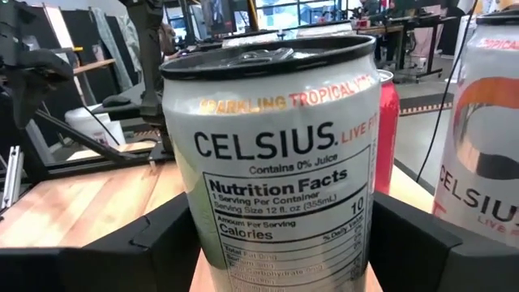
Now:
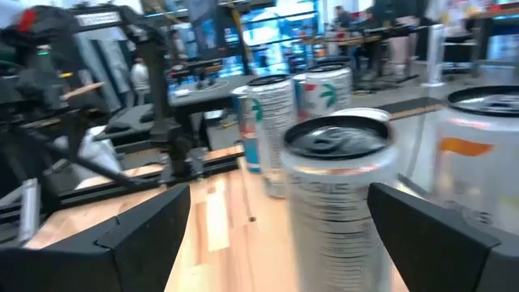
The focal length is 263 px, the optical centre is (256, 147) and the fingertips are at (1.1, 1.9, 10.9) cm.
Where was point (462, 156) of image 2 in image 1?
[498, 110]
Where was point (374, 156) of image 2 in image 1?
[324, 73]
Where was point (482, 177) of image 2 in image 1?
out of view
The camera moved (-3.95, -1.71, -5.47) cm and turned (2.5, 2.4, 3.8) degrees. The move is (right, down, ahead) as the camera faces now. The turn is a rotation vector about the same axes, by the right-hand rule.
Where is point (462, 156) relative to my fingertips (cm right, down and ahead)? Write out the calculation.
Match in image 1: (498, 110)
Lens distortion: small
Without the rotation = (498, 110) rotated by (-2.5, -2.4, -3.8) degrees = (475, 108)
Parallax in y = 108 - 156 = -48 px
Pixels from centre = 108 - 147 = -39 px
Depth = (focal length · move down - pixels from centre · move ahead) / parallax = (263 · (-1.71) - (-39) · (-5.47)) / (-48) = (-449.73 - 213.33) / (-48) = -663.06 / (-48) = 13.8 cm
Right of the camera ≈ 11.0 cm
Down from the camera ≈ 0.5 cm
Offset = (right, down, depth) - fingertips = (11.0, 0.5, 13.8) - (1.1, 1.9, 10.9) = (9.9, -1.4, 2.9) cm
Would closing now pinch that exact spot? no
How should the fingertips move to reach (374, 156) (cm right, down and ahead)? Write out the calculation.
Match in image 1: (324, 73)
Lens distortion: small
Without the rotation = (324, 73) rotated by (-2.5, -2.4, -3.8) degrees = (307, 82)
Parallax in y = 82 - 156 = -74 px
Pixels from centre = 82 - 147 = -65 px
Depth = (focal length · move down - pixels from centre · move ahead) / parallax = (263 · (-1.71) - (-65) · (-5.47)) / (-74) = (-449.73 - 355.55) / (-74) = -805.28 / (-74) = 10.9 cm
Right of the camera = (x - centre x) · depth / focal length = (374 - 256) · 10.9 / 263 = 4.9 cm
Down from the camera = (y - centre y) · depth / focal length = (156 - 147) · 10.9 / 263 = 0.4 cm
Offset = (right, down, depth) - fingertips = (4.9, 0.4, 10.9) - (1.1, 1.9, 10.9) = (3.8, -1.5, 0.0) cm
Would closing now pinch that exact spot? maybe
